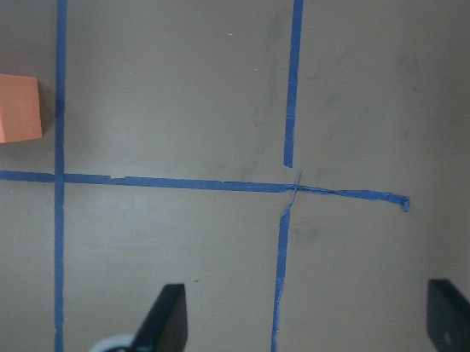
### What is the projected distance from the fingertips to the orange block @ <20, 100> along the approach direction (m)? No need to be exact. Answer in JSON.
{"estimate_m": 0.23}

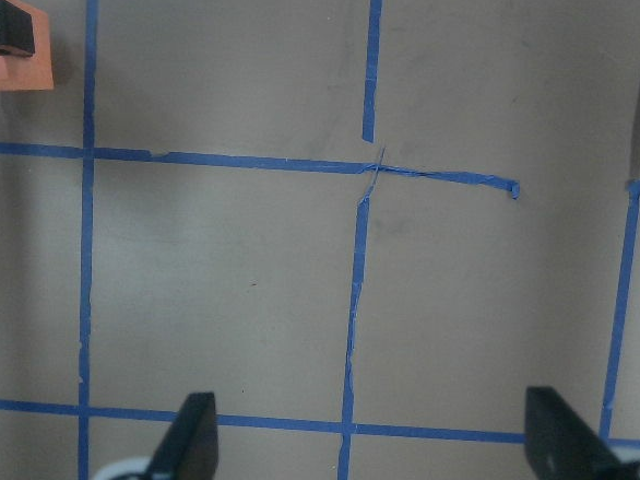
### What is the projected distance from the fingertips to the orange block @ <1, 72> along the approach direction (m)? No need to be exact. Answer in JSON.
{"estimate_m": 0.22}

